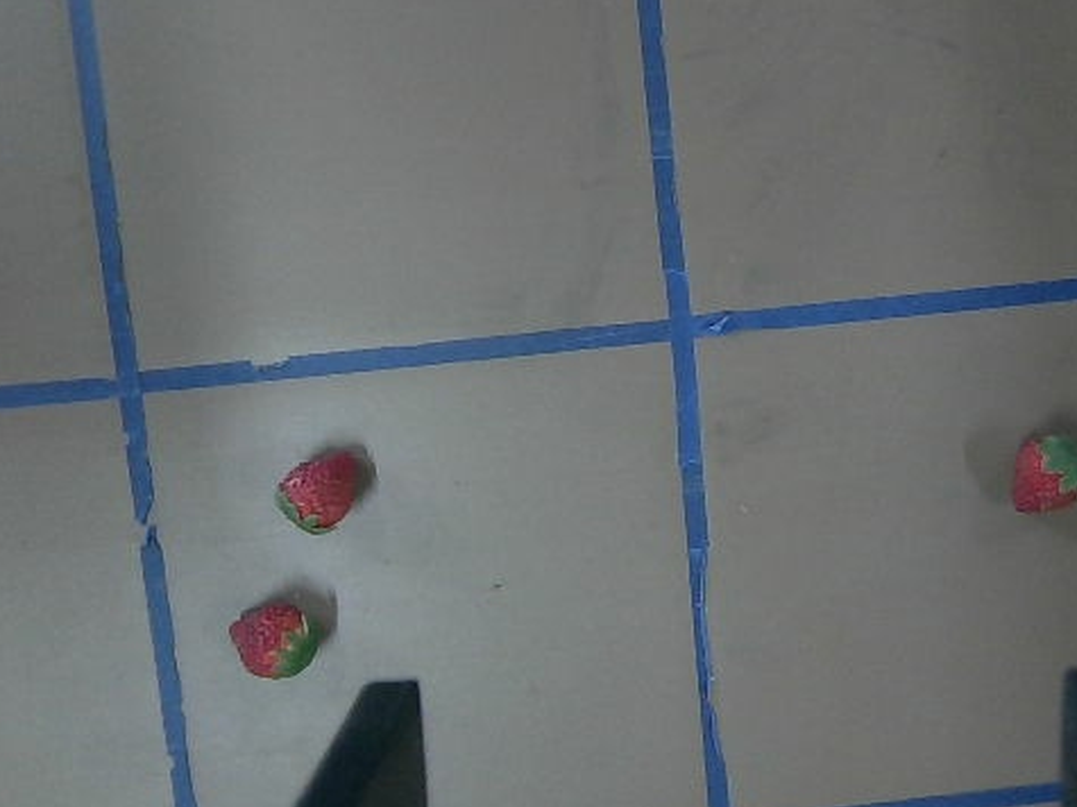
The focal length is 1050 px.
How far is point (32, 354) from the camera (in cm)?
46.0
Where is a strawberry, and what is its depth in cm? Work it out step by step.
Location: (1053, 465)
Opposite edges: (1052, 436), (1052, 508)
Apparent size = 508 − 436 = 72 px
Real size ≈ 3.1 cm
Distance = focal length × real size / apparent size = 1050 × 3.1 / 72 = 45.2 cm
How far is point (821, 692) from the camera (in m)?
0.49
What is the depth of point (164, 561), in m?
0.47
